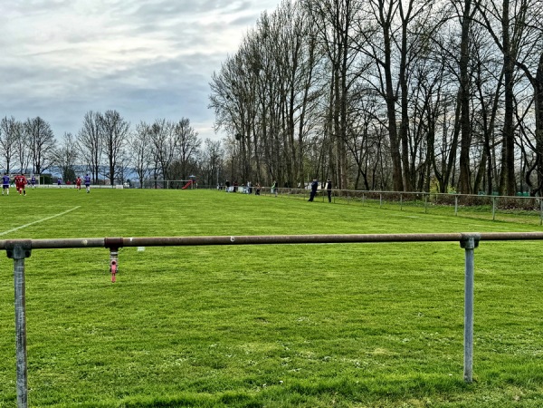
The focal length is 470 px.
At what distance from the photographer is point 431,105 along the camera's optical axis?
1775 inches

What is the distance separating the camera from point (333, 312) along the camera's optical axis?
5961 millimetres

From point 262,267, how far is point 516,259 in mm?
5663

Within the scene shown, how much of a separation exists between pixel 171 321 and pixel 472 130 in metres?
32.1

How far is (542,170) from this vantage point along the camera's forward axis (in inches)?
1136

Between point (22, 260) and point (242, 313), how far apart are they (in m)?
3.33

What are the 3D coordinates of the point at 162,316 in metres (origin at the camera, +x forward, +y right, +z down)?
(5.68, -1.31, 1.35)

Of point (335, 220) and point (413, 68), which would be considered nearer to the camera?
point (335, 220)

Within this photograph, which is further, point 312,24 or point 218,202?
point 312,24

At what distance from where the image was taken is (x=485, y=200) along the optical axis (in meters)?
22.5

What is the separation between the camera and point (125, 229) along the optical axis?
1469 cm

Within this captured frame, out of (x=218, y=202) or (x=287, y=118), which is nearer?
(x=218, y=202)

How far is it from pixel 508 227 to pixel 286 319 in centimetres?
1504

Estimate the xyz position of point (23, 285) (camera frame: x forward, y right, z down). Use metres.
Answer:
(2.96, -1.55, 0.51)

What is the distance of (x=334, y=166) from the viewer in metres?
58.4

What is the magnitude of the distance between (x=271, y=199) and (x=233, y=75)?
104 ft

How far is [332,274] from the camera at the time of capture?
844cm

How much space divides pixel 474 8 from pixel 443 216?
1497 centimetres

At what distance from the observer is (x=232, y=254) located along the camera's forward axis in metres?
10.5

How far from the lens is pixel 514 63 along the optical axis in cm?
2653

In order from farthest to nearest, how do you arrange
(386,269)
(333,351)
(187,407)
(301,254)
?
(301,254)
(386,269)
(333,351)
(187,407)

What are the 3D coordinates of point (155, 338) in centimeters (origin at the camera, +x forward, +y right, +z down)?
(488, -120, 139)

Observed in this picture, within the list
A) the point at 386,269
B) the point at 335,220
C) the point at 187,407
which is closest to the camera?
the point at 187,407
